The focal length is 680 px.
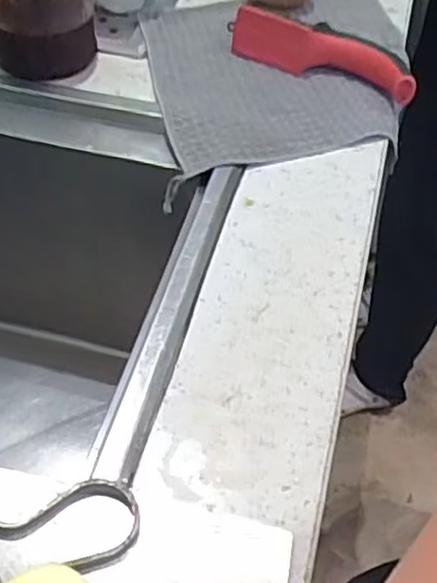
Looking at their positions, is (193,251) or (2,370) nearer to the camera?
(193,251)

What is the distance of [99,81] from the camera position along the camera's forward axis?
0.714 meters

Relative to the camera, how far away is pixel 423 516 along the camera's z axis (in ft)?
4.053

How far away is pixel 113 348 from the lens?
827mm

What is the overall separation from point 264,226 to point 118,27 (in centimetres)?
34.1

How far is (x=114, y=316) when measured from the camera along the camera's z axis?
0.804 metres

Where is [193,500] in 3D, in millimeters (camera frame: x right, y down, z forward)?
(-15, 130, 412)

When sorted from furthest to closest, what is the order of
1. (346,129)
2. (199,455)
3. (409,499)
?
1. (409,499)
2. (346,129)
3. (199,455)

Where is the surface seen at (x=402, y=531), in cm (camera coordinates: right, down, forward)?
(33.5, 43.6, 121.1)

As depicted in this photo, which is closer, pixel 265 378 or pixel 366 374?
pixel 265 378

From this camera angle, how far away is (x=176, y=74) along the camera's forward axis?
0.719 metres

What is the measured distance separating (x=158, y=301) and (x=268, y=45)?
0.325 m

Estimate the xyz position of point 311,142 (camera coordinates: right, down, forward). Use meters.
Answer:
(0.085, -0.134, 0.663)

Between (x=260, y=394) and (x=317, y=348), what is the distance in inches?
2.37

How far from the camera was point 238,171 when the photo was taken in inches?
24.67

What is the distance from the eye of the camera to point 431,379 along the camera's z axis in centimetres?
141.3

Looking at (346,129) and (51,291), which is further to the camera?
(51,291)

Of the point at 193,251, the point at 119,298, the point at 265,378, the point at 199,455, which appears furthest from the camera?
the point at 119,298

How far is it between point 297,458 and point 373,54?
0.445m

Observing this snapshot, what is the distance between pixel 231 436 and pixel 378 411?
3.168ft

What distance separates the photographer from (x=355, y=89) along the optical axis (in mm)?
720

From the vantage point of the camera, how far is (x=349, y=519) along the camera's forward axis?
1.232 m

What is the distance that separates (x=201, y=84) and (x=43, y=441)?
0.412m
